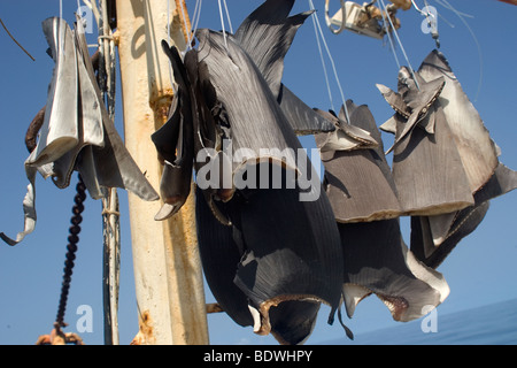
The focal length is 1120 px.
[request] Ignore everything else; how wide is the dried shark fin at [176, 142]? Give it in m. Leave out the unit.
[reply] 0.08
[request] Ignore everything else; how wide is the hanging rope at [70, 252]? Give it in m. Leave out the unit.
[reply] 0.02
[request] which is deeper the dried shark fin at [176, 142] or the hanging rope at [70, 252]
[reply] hanging rope
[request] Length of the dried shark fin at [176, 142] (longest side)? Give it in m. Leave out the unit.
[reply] 0.35
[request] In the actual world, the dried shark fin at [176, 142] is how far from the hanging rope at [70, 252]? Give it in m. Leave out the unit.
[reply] 0.61
